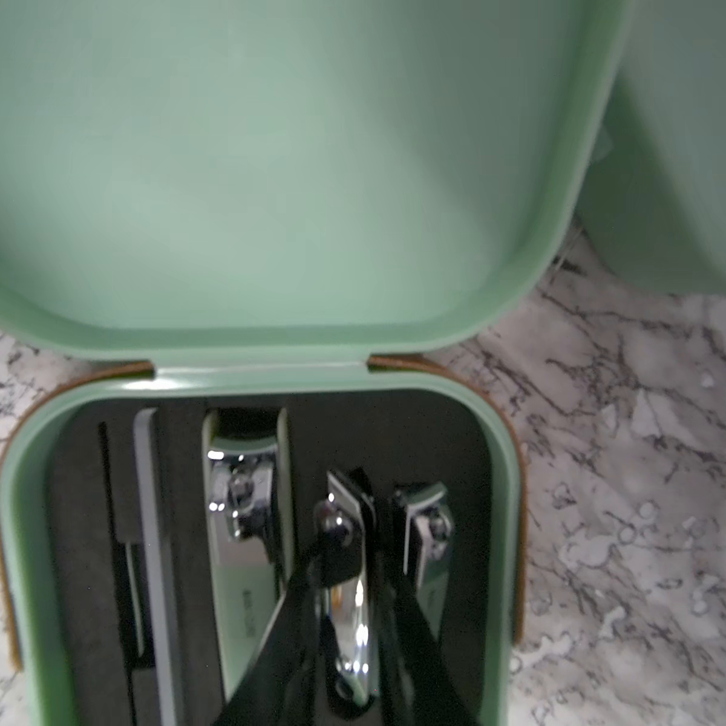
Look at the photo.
how much to nudge the hand left or right for the mint-green rounded-square plastic case at column 240, row 192
In millimeters, please.

17 left

The small clipper at column 426, row 525 is the target. How far do I shift sideways and vertically to align, in millimeters?

16 right / 17 up

Forward gap along the tool axis between gripper tips and the black foam insert at column 409, row 434, in millimeters?

12

Is the gripper's aim off the black foam insert at column 409, row 434 by no more than 20 millimetres? Reply YES or NO.

NO

depth from camera for the mint-green rounded-square plastic case at column 240, row 192
In millimeters, please.

62

